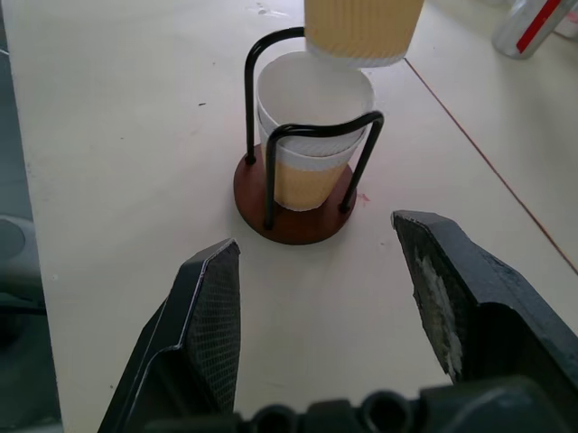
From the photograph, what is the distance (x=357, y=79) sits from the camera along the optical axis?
213 mm

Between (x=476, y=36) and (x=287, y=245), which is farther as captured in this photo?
(x=476, y=36)

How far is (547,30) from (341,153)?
366 millimetres

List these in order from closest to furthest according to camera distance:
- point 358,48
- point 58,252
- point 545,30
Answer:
point 358,48
point 58,252
point 545,30

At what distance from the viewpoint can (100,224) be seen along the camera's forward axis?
0.270 metres

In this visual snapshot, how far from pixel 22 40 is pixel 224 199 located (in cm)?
27.4

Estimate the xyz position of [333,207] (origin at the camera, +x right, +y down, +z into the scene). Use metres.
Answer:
(0.041, -0.007, 0.293)

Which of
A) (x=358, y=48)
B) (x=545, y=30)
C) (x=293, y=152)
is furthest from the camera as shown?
(x=545, y=30)

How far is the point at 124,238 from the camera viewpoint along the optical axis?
0.875 ft

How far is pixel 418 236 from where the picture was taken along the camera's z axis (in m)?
0.082

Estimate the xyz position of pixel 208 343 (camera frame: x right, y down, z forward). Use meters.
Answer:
(-0.015, 0.026, 0.071)

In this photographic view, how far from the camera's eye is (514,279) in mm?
64

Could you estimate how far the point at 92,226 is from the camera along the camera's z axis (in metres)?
0.268

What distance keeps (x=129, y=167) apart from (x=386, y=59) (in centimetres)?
22.0

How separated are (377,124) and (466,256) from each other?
0.157 metres

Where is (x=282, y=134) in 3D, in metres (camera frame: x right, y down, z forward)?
(-0.001, -0.042, 0.186)

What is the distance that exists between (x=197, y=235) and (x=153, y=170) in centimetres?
7.2

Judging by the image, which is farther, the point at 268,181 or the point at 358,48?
the point at 268,181

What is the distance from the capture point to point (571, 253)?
12.73 inches

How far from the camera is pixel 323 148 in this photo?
200 mm

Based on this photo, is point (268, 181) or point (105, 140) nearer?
point (268, 181)

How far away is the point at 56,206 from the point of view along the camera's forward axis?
272mm
